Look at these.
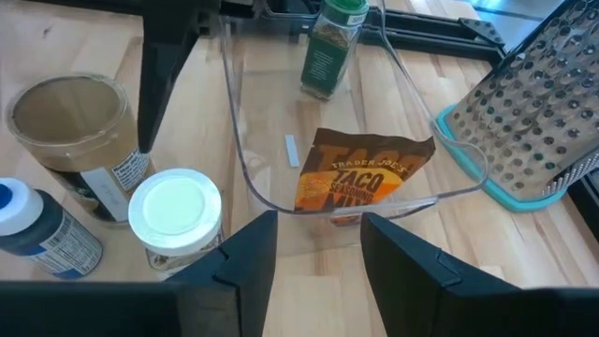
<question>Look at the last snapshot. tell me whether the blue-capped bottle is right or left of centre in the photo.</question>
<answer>left</answer>
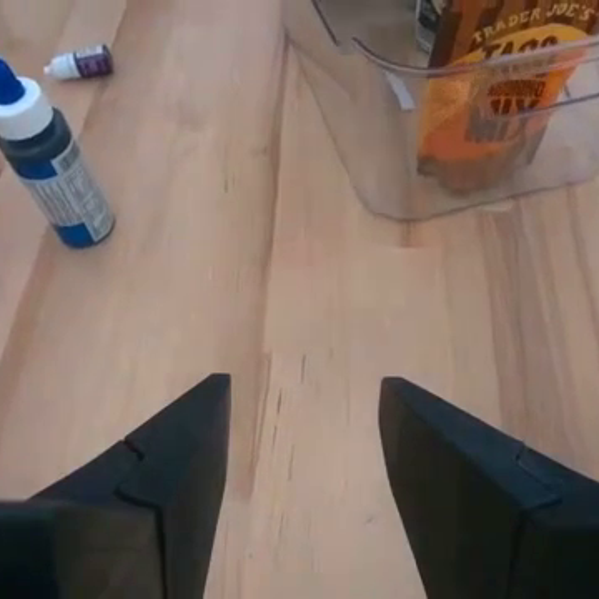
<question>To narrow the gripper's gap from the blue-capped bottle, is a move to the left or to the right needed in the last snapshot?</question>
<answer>left</answer>
